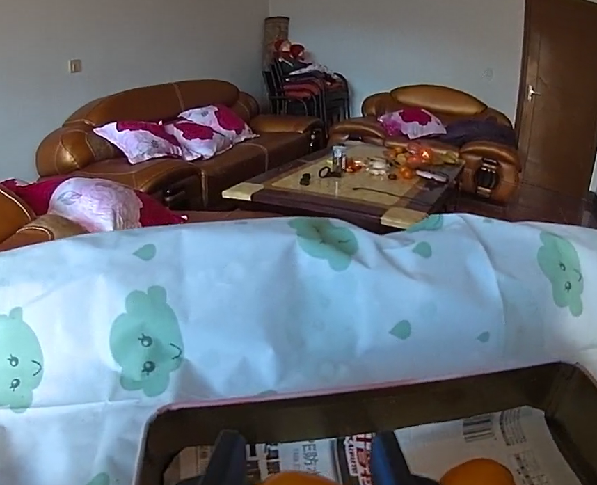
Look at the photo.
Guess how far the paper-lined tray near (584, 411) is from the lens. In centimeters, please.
It's roughly 16.0 cm from the lens.

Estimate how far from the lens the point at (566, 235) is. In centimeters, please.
Depth: 28.6 cm.

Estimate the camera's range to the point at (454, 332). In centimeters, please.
Roughly 24.4 cm.

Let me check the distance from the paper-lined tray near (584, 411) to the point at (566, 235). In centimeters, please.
That's roughly 16.8 cm.

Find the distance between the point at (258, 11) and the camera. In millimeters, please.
That's 4059 mm.

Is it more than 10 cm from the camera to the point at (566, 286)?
yes

